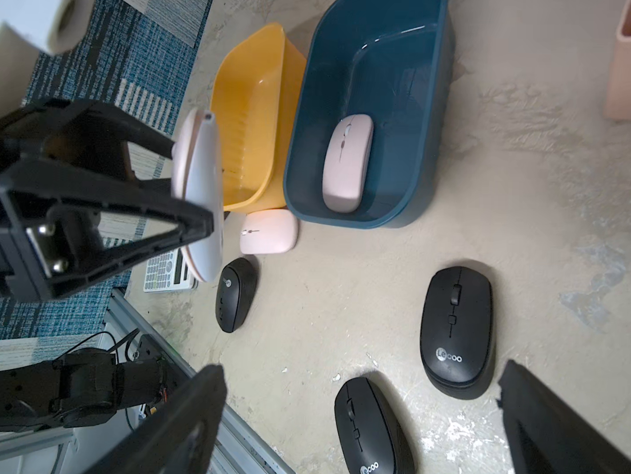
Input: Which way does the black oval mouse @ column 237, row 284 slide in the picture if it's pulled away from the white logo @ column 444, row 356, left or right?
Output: Left
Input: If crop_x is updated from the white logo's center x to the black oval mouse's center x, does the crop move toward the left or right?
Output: Left
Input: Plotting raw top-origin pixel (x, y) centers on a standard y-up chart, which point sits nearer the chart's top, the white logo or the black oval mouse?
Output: The white logo
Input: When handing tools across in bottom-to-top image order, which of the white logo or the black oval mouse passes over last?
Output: The black oval mouse
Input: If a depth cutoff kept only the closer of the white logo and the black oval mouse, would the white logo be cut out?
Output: No
